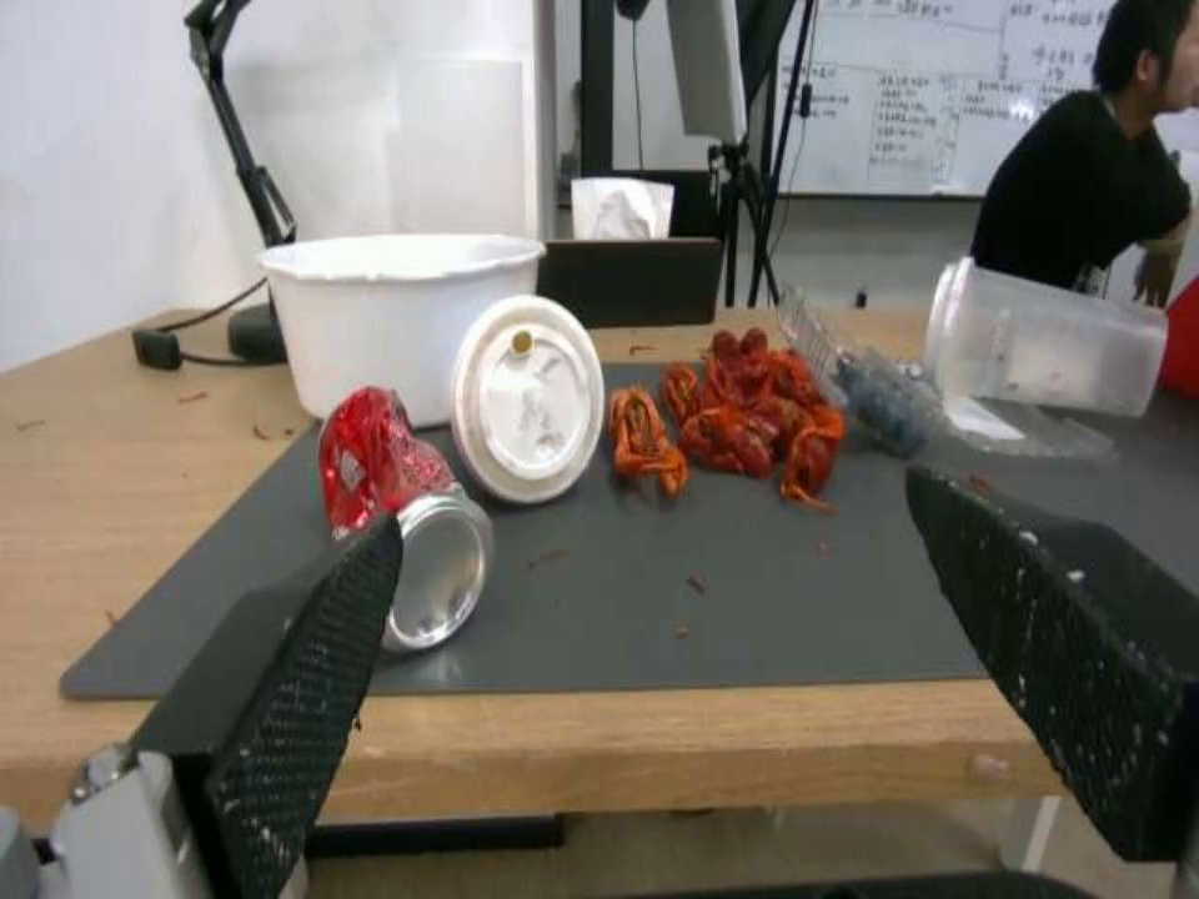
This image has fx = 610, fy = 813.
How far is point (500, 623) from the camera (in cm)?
27.2
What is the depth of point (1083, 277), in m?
1.64
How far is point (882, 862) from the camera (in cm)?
111.6
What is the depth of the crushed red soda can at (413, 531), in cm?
30.0
